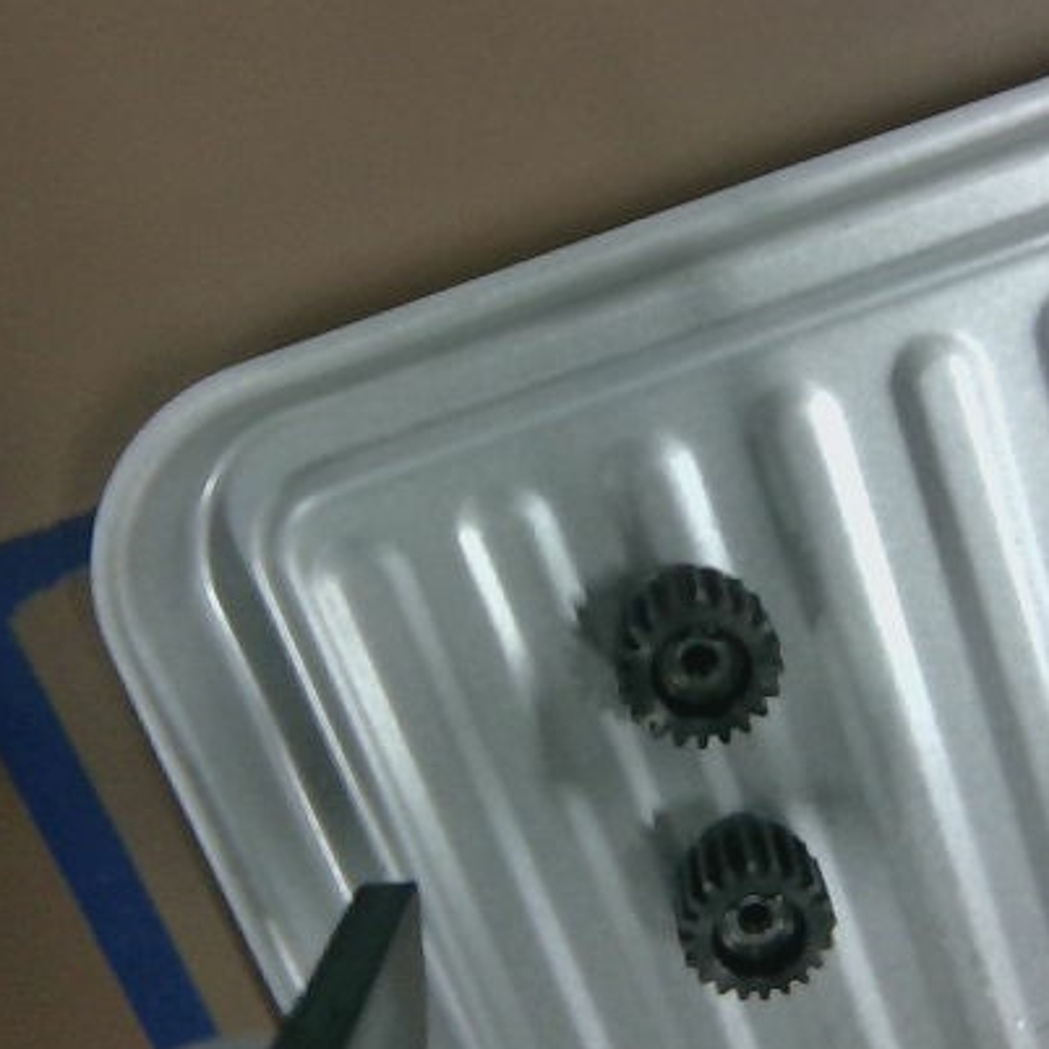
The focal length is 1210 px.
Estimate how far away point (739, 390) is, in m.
0.16
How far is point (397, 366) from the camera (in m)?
0.15
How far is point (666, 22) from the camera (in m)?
0.15
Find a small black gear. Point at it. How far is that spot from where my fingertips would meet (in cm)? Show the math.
Where the fingertips would meet: at (755, 915), depth ≈ 16.0 cm
Small black gear: at (755, 912), depth ≈ 16.8 cm
Ahead = object depth − fingertip depth = 16.8 − 16.0 = 0.8 cm
Right of the fingertips ≈ 0.1 cm
Down from the fingertips ≈ 0.2 cm
Total distance = √(ahead² + right² + down²) = √(0.8² + 0.1² + 0.2²) = 0.8 cm
